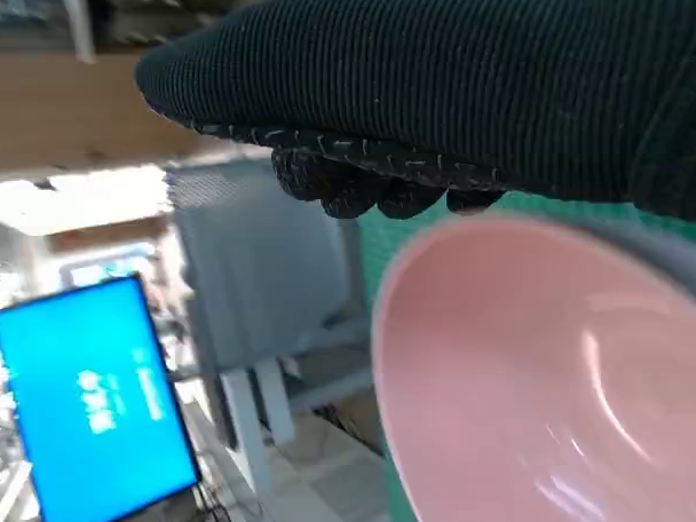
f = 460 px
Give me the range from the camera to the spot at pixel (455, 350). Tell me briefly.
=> Close to 17.5 centimeters.
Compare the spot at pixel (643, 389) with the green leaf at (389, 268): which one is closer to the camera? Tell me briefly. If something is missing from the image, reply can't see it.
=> can't see it
